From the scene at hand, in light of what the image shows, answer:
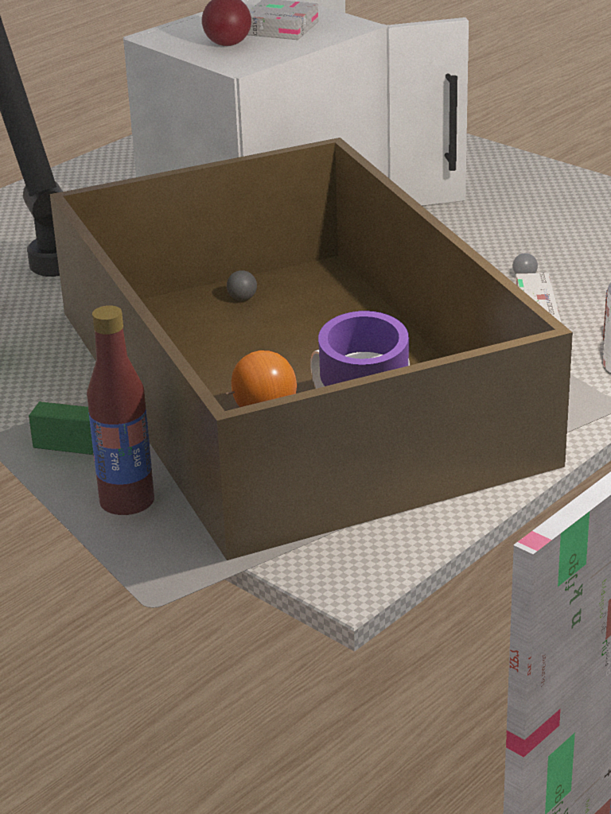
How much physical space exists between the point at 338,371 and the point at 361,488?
0.125 meters

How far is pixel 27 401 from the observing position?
2.030 m

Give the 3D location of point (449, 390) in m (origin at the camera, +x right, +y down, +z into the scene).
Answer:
(0.149, -0.017, 1.751)

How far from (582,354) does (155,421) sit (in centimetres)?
54.9

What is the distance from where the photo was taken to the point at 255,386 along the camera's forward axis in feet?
6.301

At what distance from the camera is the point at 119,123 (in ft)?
16.089

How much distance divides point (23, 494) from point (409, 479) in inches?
64.28

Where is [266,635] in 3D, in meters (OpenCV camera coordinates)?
(-0.067, 0.391, 2.889)

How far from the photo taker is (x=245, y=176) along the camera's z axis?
221.2cm

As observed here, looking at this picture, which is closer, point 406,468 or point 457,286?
point 406,468

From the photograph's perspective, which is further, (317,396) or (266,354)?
(266,354)

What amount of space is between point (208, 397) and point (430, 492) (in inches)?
10.95

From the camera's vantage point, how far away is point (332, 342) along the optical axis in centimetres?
181.9

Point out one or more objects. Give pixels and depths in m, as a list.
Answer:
- box [282, 18]: 2.279 m

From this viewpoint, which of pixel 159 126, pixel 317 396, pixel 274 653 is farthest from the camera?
pixel 274 653

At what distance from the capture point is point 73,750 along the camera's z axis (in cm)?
266.3

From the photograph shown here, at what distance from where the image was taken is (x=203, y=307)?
2212mm

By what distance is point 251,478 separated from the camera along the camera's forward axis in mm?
1704
